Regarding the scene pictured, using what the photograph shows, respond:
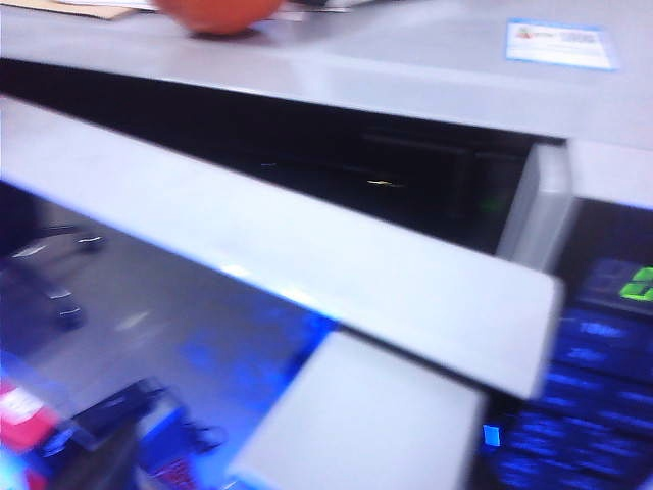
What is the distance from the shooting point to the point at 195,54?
0.21 meters

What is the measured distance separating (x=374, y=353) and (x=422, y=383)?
1.2 centimetres

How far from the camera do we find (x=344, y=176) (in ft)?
0.64

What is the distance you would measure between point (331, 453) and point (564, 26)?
26.4 cm

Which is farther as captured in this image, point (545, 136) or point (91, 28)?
point (91, 28)

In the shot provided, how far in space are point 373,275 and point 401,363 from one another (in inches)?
0.93

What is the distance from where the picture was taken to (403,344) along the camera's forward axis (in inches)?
3.86

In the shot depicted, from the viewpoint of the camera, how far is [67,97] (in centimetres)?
21.1

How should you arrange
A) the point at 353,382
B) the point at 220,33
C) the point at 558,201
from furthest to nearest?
the point at 220,33 > the point at 558,201 > the point at 353,382

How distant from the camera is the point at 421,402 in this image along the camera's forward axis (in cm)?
9.1

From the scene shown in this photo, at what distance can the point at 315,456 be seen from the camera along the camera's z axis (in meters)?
0.08

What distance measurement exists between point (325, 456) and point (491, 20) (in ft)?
0.83

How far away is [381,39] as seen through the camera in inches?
9.10

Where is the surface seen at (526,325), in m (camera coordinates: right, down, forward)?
(0.042, 0.018, 0.101)

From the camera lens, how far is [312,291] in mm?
109

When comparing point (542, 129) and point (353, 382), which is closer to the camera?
point (353, 382)

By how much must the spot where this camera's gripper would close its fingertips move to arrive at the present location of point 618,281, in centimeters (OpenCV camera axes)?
(9.9, -2.5, 5.1)

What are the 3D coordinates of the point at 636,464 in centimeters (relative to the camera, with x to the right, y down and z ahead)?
(13.1, 9.6, 19.9)

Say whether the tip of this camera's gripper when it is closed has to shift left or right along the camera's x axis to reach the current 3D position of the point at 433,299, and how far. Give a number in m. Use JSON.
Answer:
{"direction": "right", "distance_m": 0.032}

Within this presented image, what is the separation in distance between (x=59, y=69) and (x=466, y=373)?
0.21 m

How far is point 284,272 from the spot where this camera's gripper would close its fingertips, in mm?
35

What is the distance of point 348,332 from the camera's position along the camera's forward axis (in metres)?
0.10

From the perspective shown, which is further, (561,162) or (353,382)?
(561,162)

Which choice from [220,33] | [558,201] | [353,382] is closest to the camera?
[353,382]

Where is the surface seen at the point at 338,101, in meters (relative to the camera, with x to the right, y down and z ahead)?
(0.002, -0.054, 0.178)

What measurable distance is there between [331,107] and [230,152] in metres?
0.05
